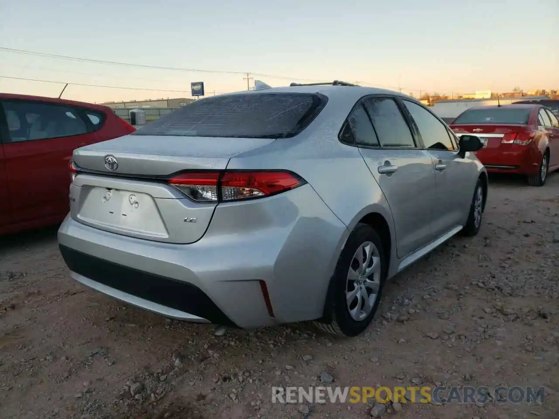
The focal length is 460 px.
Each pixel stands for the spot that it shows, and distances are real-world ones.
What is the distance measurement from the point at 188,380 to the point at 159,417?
0.95 feet

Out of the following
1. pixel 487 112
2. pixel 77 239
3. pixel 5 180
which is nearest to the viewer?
pixel 77 239

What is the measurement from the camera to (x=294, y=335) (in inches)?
113

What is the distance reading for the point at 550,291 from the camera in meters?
3.45

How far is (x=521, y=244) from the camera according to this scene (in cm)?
459

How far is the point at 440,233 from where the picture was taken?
3.92 metres

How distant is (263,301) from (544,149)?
24.5 ft

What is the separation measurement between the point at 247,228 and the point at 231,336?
3.38ft

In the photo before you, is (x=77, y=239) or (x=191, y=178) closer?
(x=191, y=178)

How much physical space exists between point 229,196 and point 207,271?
1.18 feet

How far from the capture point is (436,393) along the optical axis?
7.54ft

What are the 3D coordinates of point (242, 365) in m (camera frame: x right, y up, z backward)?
(-0.21, -0.86, -2.56)

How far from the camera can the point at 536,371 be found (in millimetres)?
2453

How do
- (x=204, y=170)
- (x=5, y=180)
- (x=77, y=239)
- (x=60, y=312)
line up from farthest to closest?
(x=5, y=180) > (x=60, y=312) > (x=77, y=239) > (x=204, y=170)

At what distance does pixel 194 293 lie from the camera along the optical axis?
2164mm

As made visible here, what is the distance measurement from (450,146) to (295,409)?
113 inches

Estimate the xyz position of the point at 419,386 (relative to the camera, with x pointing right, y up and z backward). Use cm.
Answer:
(71, -90, -235)

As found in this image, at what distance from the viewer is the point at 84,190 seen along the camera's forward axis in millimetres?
2652

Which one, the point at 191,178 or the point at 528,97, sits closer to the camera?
the point at 191,178

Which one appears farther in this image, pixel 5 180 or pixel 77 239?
pixel 5 180

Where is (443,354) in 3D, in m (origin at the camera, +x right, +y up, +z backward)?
(0.94, -0.83, -2.64)

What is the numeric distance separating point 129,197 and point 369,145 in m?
1.49

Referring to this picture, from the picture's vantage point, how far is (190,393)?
232 centimetres
